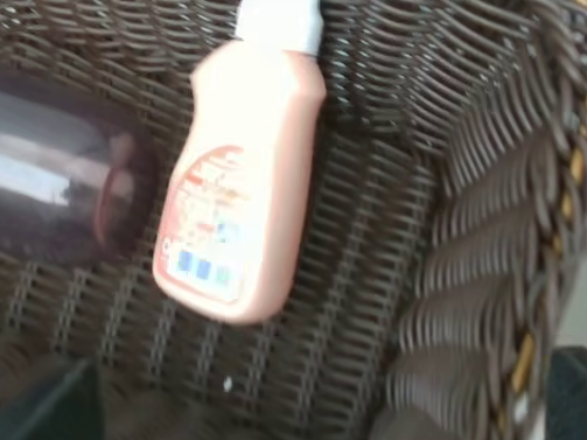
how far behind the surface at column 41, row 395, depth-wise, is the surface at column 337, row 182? 9.1 inches
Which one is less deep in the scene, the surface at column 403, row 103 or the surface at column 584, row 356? The surface at column 584, row 356
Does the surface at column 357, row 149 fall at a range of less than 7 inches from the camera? No
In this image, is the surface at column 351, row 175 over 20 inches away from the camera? No
